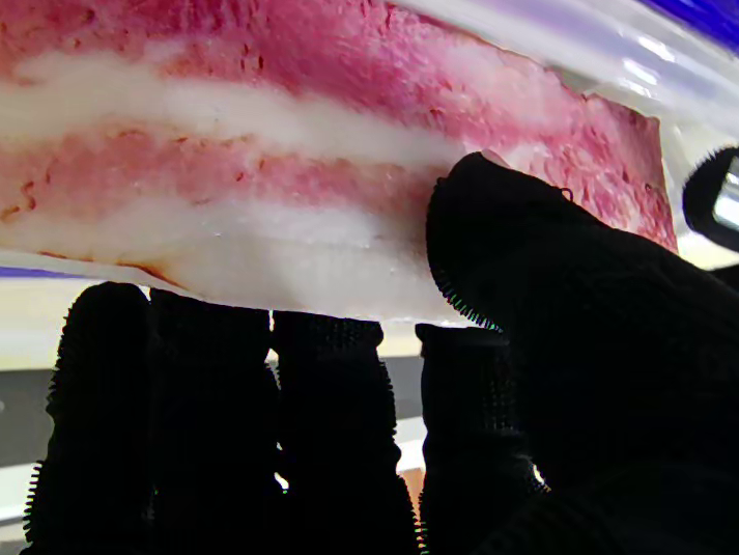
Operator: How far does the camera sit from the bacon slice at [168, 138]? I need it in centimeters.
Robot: roughly 9.1 cm
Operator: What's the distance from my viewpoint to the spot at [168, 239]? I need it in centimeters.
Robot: roughly 8.8 cm
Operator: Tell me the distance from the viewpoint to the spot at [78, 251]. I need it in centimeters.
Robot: roughly 8.5 cm
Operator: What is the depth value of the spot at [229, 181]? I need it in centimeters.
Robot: roughly 9.3 cm
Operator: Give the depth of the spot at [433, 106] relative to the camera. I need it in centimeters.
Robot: roughly 10.8 cm
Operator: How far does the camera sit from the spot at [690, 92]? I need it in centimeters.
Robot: roughly 11.6 cm
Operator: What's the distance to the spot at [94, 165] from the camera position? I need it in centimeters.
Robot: roughly 8.5 cm
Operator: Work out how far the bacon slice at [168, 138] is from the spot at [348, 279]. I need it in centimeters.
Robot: roughly 3.7 cm
